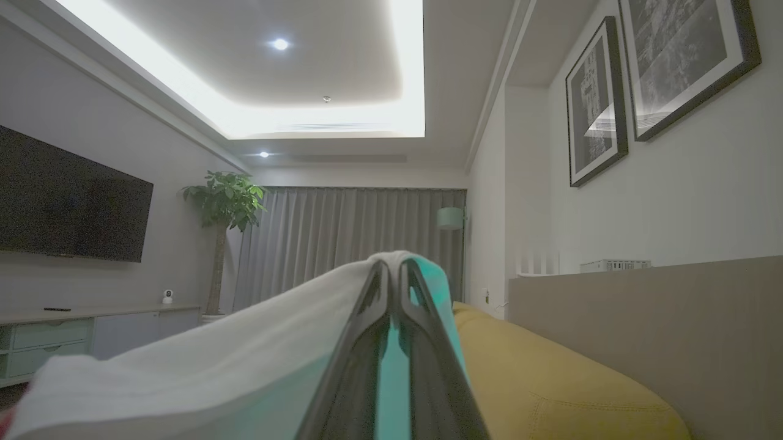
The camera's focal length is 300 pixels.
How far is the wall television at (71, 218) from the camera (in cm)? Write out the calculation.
True size ≈ 74.8 cm
Edge pixels: (68, 257), (77, 154)
Size in the image = √((77 − 68)² + (257 − 154)²) = 103 px
Distance = focal length × true size / size in the image = 300 × 74.8 / 103 = 217.9 cm
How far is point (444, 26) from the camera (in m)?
1.924
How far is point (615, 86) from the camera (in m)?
1.156
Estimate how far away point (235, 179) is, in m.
3.487
